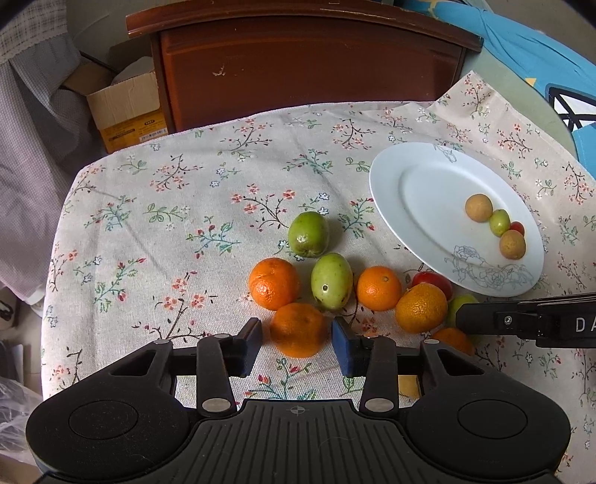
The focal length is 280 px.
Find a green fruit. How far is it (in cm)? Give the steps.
Pixel: (332, 278)
Opposite edges: (331, 252), (331, 309)
Apparent span = 309 - 252 = 57 px
True span ≈ 3.6 cm
Depth = focal length · true span / apparent span = 280 · 3.6 / 57 = 17.7 cm
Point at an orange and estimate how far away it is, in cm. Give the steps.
Pixel: (274, 281)
Opposite edges: (251, 294), (296, 270)
Apparent span = √((296 - 251)² + (294 - 270)²) = 51 px
True span ≈ 3.1 cm
Depth = focal length · true span / apparent span = 280 · 3.1 / 51 = 17.0 cm
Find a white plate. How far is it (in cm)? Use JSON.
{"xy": [421, 184], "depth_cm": 25.6}
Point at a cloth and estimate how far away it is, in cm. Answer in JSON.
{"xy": [166, 226], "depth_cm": 21.3}
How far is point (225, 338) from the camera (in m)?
0.108
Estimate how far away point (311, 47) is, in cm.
26.4
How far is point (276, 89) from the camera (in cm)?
30.1
